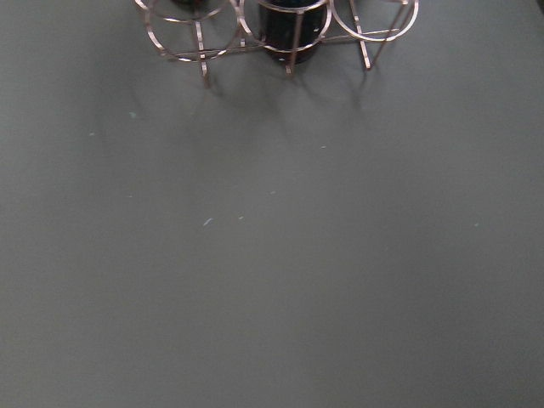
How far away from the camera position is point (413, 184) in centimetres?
40.7

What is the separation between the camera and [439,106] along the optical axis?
0.42m

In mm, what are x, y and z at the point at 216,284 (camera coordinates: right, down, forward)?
(-53, 74, 374)

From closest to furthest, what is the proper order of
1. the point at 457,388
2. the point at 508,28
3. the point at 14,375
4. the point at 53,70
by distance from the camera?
1. the point at 14,375
2. the point at 457,388
3. the point at 53,70
4. the point at 508,28

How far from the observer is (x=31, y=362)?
0.35 meters

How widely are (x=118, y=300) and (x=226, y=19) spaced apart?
0.31 m

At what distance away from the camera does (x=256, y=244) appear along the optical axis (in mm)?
383

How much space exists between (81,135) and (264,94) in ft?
0.61

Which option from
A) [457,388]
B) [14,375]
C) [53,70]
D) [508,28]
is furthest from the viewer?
[508,28]

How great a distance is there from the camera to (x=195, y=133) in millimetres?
398

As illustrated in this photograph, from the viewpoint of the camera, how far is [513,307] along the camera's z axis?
1.285ft

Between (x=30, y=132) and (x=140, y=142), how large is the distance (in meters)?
0.11

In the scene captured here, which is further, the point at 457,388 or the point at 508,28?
the point at 508,28

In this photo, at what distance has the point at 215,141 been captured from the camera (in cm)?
39.8

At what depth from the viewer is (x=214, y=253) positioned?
1.242 ft

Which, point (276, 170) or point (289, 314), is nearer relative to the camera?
point (289, 314)

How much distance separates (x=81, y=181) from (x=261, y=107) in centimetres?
19.2

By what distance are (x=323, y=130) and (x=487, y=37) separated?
224 millimetres

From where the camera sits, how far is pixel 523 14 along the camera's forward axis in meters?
0.46

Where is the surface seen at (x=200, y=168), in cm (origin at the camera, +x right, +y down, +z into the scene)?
(-7.2, -3.7, 39.2)

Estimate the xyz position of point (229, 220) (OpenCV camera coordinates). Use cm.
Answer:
(-4.2, 1.4, 38.5)

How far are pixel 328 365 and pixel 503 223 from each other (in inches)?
9.07

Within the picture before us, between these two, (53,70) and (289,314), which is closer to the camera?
(289,314)
